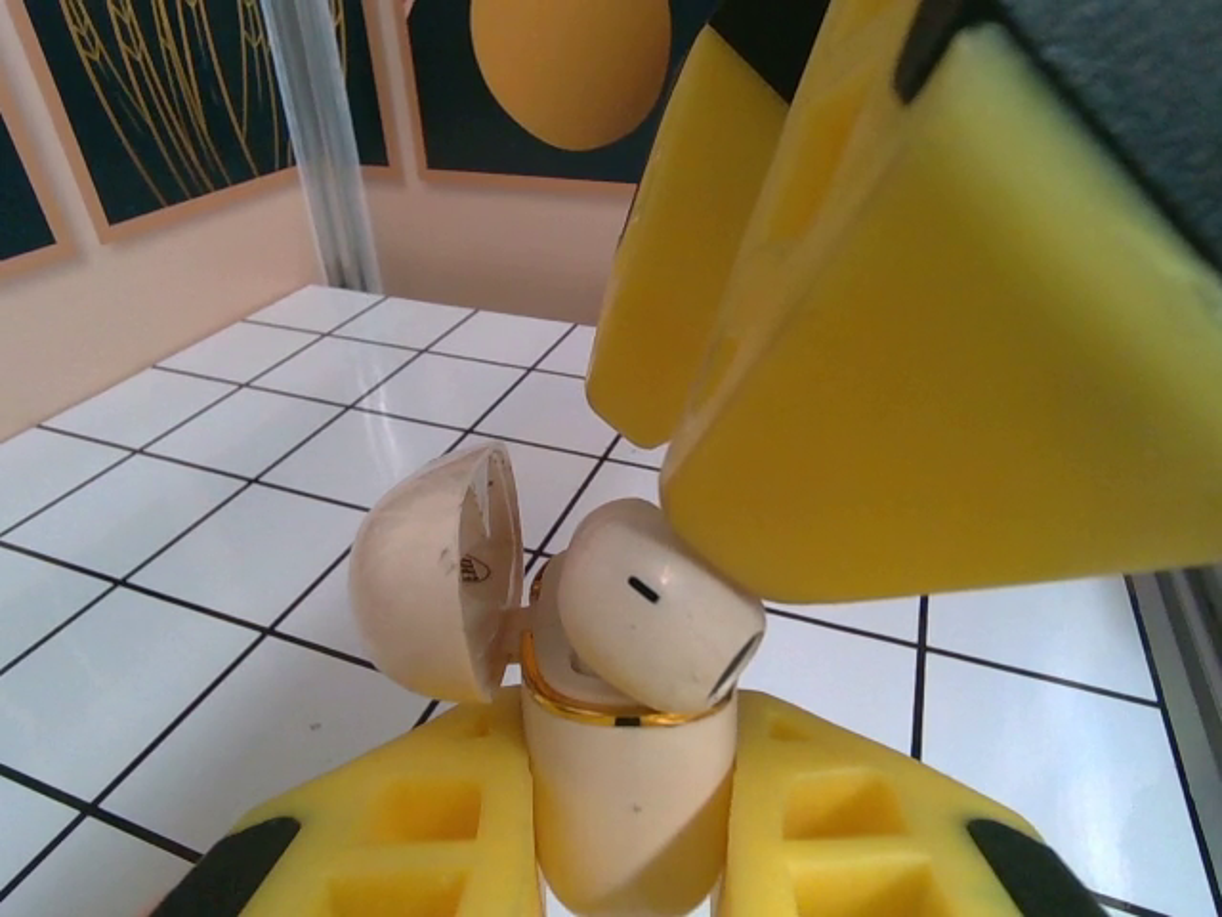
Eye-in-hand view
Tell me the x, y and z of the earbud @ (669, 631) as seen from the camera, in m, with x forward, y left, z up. (0.061, -0.005, -0.014)
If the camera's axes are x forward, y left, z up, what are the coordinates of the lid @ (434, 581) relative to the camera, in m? (0.066, 0.015, -0.010)
